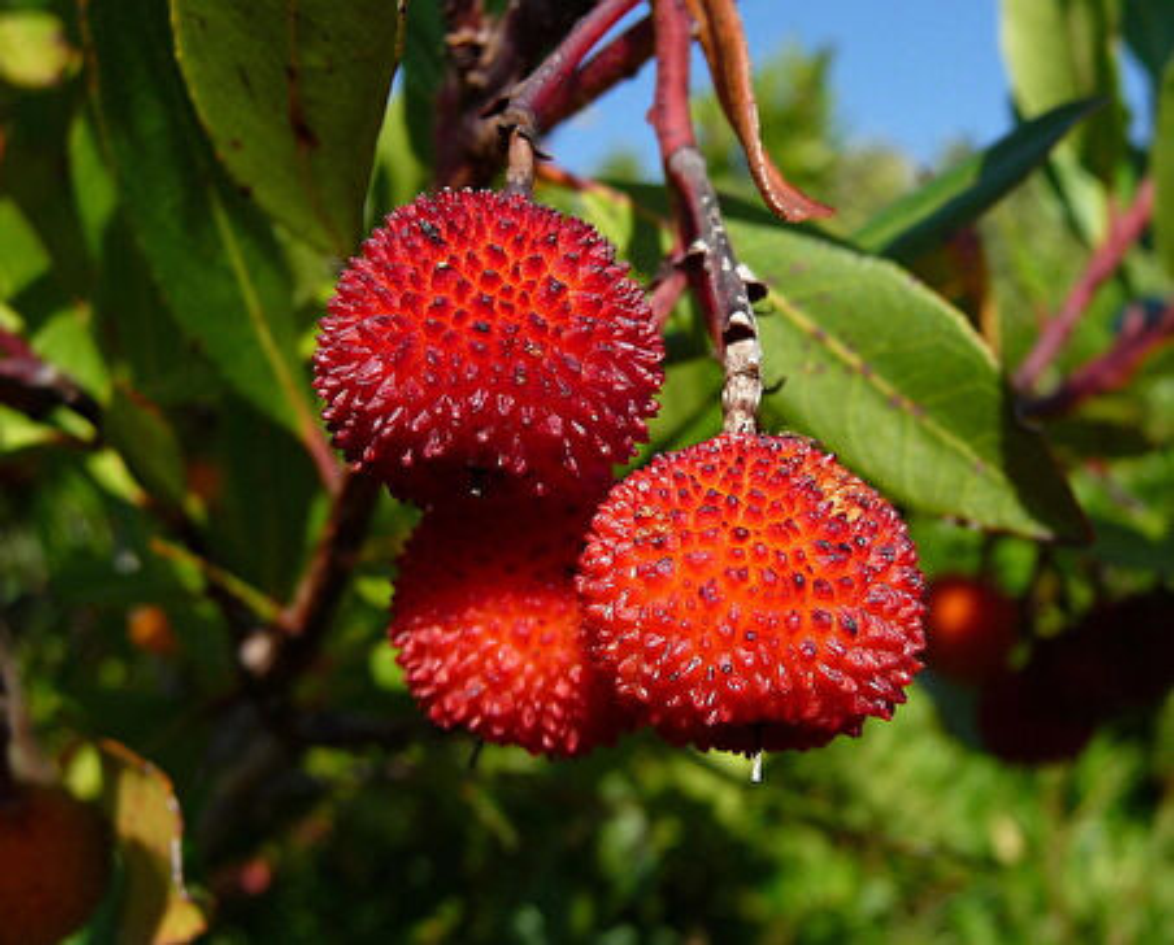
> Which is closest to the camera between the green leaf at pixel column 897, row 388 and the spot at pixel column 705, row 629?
the spot at pixel column 705, row 629
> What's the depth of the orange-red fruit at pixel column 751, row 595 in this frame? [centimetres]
~10.5 centimeters
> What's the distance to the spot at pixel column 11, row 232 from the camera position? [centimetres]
~16.2 centimeters
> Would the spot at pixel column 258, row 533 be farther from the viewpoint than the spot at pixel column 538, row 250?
yes
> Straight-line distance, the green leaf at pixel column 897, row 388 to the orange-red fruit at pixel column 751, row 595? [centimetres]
~3.6 centimeters
